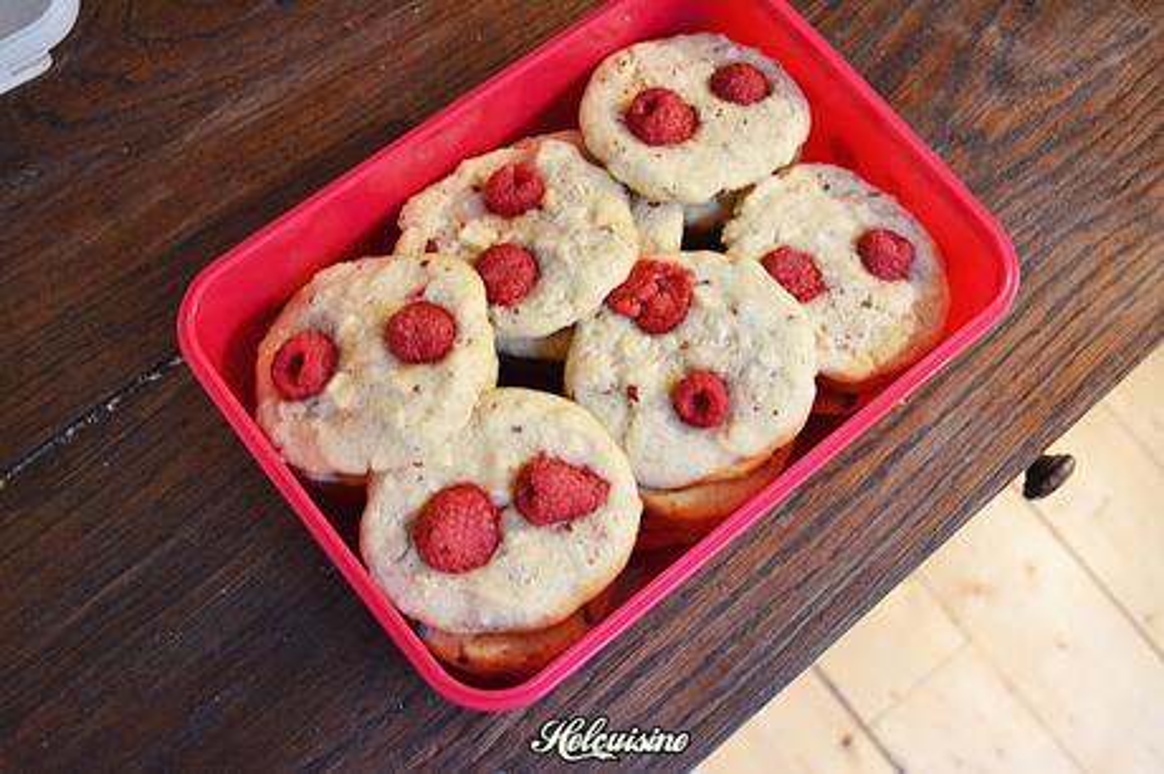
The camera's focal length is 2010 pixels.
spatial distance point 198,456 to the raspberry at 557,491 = 11 cm
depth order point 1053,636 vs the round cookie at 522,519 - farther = Point 1053,636
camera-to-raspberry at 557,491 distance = 49 cm
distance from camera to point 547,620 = 50 cm
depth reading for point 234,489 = 53 cm
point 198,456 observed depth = 54 cm
